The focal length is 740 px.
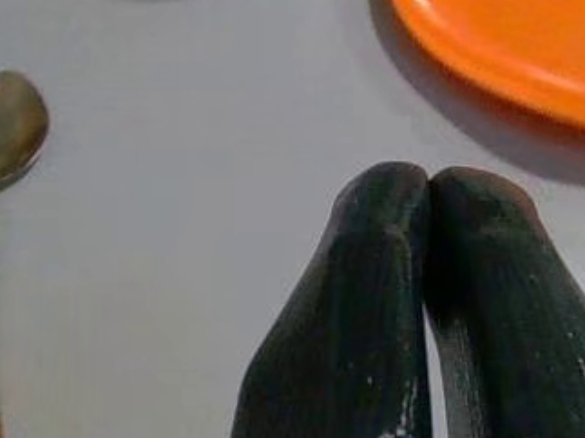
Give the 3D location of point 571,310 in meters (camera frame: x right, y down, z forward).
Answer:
(0.026, 0.009, 0.068)

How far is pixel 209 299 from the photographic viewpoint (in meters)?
0.26

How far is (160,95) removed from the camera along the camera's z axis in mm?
335

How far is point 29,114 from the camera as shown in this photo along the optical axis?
1.035 feet

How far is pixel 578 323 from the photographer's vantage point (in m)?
0.07

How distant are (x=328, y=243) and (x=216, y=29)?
0.981ft

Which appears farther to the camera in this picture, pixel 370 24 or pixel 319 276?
pixel 370 24

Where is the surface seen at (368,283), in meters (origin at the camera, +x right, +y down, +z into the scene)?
(0.008, 0.006, 0.073)

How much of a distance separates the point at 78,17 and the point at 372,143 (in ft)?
0.59

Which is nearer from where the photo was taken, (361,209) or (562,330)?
(562,330)

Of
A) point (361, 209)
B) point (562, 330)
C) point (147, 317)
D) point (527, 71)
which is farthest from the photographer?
point (527, 71)

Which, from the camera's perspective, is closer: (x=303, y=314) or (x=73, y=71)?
(x=303, y=314)

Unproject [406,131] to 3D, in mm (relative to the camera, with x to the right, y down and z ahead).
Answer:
(48, -37, 306)

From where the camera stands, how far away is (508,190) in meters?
0.09

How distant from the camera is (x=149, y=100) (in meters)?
0.33

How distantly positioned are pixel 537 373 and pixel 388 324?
14 mm

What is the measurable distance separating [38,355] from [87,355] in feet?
0.05

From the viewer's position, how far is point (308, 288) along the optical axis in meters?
0.08

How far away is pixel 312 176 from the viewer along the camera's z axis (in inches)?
11.54

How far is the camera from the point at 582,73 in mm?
319

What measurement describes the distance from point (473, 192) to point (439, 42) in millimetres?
264

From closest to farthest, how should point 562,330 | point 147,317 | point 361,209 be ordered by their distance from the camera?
point 562,330 < point 361,209 < point 147,317

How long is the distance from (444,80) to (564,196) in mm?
83
